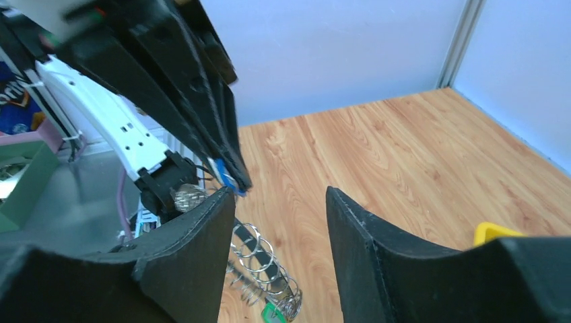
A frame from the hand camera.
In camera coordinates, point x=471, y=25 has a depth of 73.4 cm.
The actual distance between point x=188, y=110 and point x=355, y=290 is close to 13.1 cm.
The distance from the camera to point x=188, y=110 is 16.9 cm.
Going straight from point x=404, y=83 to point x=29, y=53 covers 82.7 cm.
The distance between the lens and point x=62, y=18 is 13.2 cm.
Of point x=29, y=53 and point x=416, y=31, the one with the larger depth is point x=416, y=31.
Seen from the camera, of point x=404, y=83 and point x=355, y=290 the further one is point x=404, y=83.
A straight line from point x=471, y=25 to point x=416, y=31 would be 14.3 cm long.
